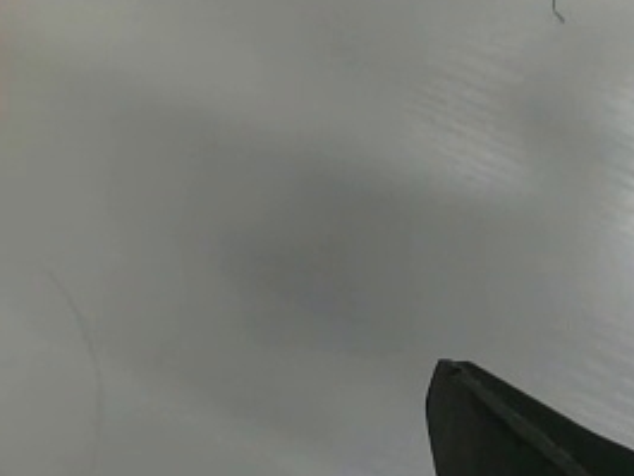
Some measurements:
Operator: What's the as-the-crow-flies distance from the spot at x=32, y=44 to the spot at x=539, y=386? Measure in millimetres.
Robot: 201 mm
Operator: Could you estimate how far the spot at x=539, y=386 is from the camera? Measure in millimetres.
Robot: 293 mm
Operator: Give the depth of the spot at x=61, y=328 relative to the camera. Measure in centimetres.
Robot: 33 cm
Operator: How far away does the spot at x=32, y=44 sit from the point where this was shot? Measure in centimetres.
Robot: 32 cm
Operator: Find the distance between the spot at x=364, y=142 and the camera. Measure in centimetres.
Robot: 30 cm
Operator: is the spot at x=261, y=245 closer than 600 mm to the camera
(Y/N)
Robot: Y
